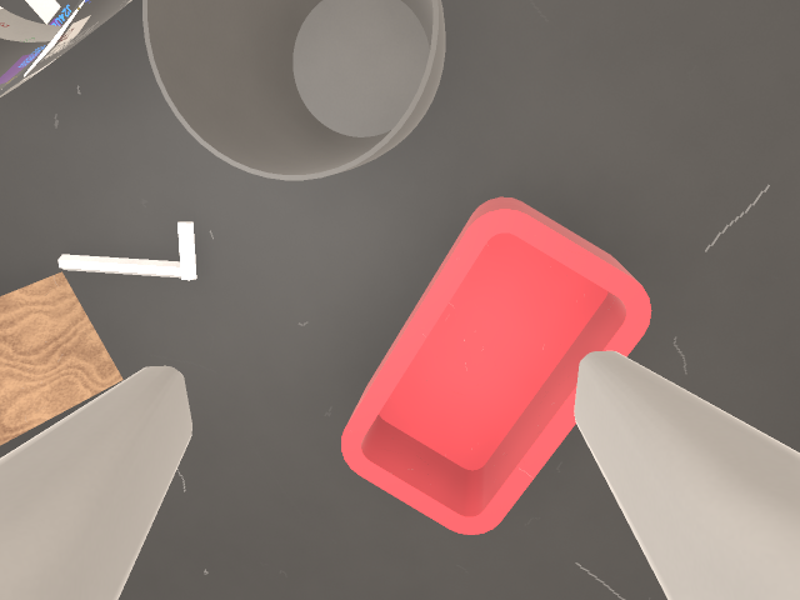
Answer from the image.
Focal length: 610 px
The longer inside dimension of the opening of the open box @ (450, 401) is 10.3 centimeters.
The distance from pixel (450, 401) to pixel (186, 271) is 12.9 centimeters.
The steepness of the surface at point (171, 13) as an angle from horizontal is 89°.
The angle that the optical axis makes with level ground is 73°.
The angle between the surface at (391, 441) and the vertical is 0°.
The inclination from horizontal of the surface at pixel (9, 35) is 64°.
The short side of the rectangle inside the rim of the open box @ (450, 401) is 5.4 centimeters.
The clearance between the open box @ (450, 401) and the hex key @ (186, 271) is 9.0 centimeters.
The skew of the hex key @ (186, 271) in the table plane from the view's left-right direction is 2°.
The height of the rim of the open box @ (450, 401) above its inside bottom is 3.4 centimeters.
